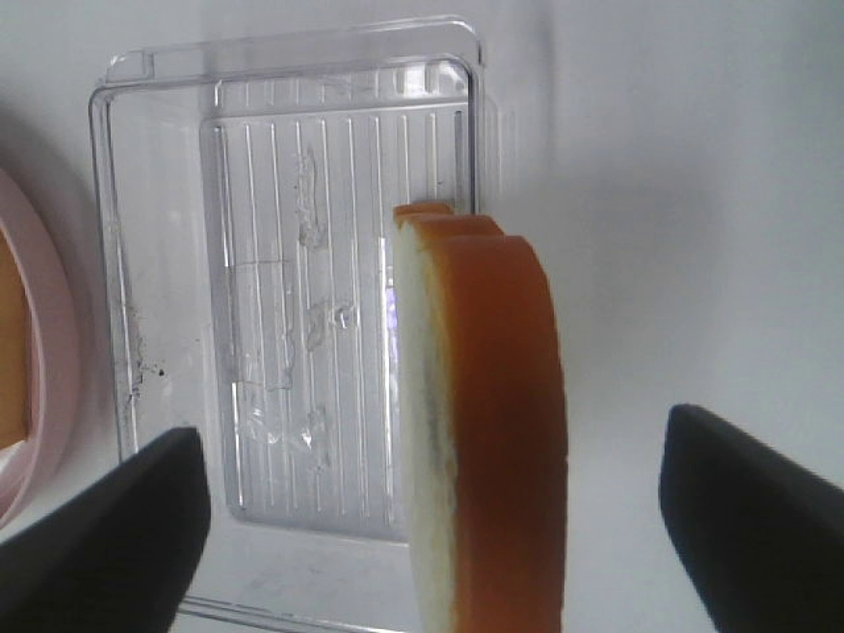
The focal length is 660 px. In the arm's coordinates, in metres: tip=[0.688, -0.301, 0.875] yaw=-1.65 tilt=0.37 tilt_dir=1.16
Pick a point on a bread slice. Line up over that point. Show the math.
Bread slice: pixel (480, 422)
Spot straight below the gripper: (433, 450)
Offset right in the picture ≈ 0.012 m
Offset up in the picture ≈ 0.012 m
Picture right, in the arm's axes = (cos(yaw), sin(yaw)) = (cos(-1.65), sin(-1.65)) = (-0.079, -0.997)
Picture up, in the arm's axes = (-sin(yaw), cos(yaw)) = (0.997, -0.079)
Move = offset right × picture right + offset up × picture up = 0.012 × (-0.079, -0.997) + 0.012 × (0.997, -0.079) = (0.011, -0.013) m
Goal = tip + move = (0.688, -0.301) + (0.011, -0.013) = (0.699, -0.314) m
Length of the move = √(0.011² + (-0.013)²) = 0.017 m
Lined up before the move (within 0.02 m)? 0.017 < 0.02, so yes
